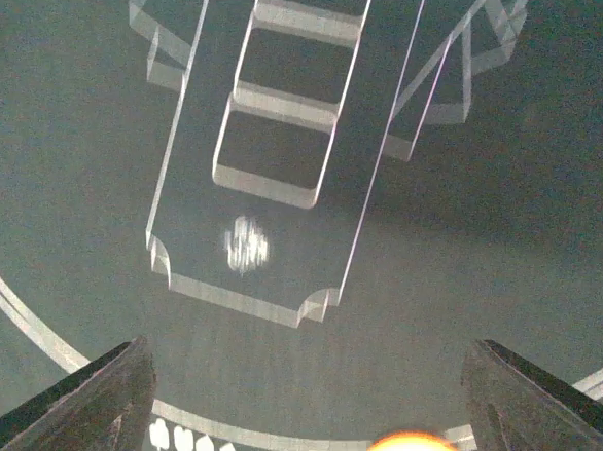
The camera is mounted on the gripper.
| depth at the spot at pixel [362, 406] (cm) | 16.8 |
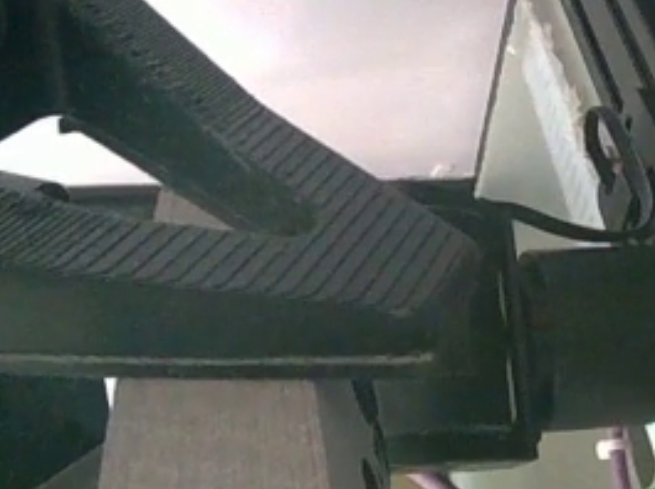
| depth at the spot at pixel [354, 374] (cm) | 8.4 |
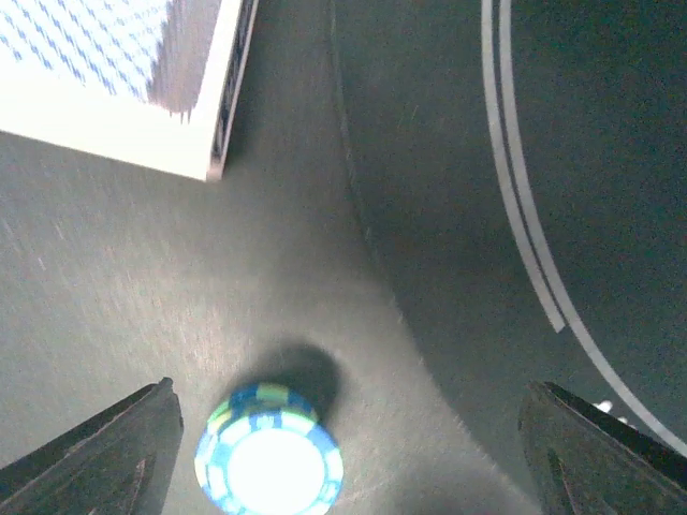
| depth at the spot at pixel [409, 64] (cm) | 12.4 |
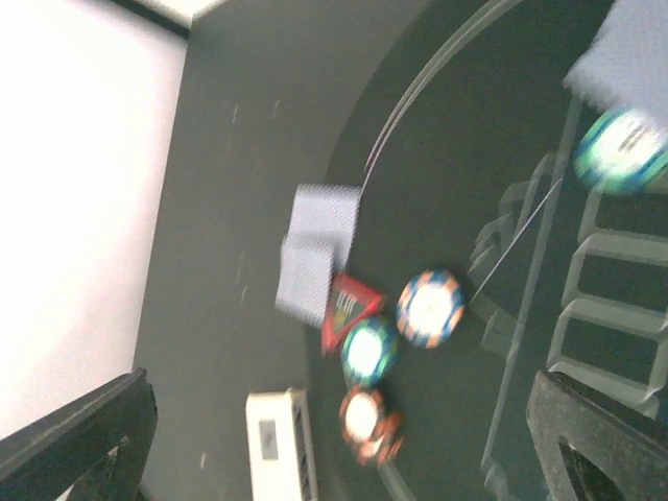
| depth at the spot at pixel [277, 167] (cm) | 43.0 |
